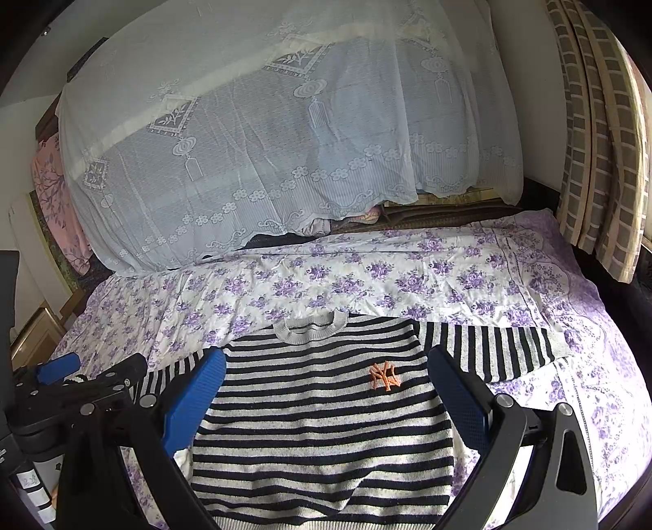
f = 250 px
depth reading for point (210,240) (m): 0.837
camera range to point (334,273) (m): 0.635
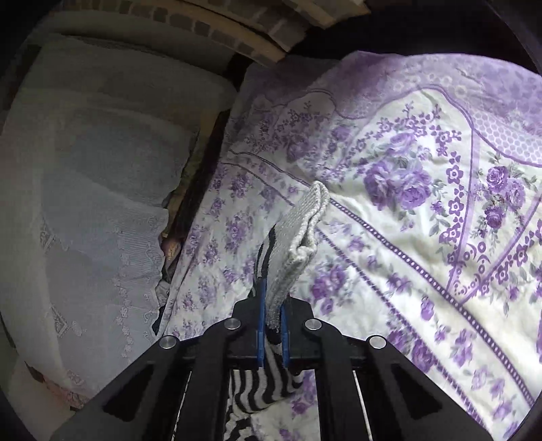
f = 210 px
depth reading for point (190,311) (m): 0.471
camera range to point (383,295) (m): 0.133
